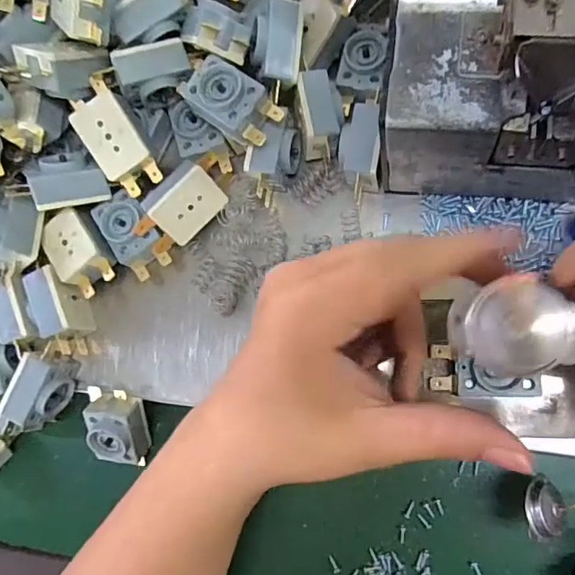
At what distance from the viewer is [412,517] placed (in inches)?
10.36

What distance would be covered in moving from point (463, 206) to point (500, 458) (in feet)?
0.491

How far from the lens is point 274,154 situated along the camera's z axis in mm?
268

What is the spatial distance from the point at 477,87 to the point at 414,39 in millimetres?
32

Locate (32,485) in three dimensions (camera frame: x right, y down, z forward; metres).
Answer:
(-0.162, 0.127, 0.329)

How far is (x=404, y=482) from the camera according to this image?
26.8 cm

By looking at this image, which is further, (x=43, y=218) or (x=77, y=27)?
(x=43, y=218)

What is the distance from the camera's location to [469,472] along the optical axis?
26.1 cm

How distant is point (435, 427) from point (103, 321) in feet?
0.686

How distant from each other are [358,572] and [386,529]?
0.028m

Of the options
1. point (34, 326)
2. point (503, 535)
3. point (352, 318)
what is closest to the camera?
point (352, 318)

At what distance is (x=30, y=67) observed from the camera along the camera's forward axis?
10.27 inches

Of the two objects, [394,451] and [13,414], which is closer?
[394,451]

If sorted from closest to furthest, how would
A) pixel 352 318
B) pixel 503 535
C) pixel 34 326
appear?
pixel 352 318
pixel 503 535
pixel 34 326

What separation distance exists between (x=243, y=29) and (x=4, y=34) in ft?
0.391

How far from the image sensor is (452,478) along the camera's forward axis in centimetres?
26.2

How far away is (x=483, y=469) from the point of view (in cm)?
26.0

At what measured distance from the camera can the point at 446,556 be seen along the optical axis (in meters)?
0.256

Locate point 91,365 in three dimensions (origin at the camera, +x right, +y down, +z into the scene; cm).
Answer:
(-11.2, 4.6, 29.7)

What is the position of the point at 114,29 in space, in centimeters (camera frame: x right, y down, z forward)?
(-8.5, -12.7, 26.9)

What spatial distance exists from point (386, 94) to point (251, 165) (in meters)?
0.088

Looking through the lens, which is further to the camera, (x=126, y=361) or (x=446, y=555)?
(x=126, y=361)

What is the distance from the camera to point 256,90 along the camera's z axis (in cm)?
25.5
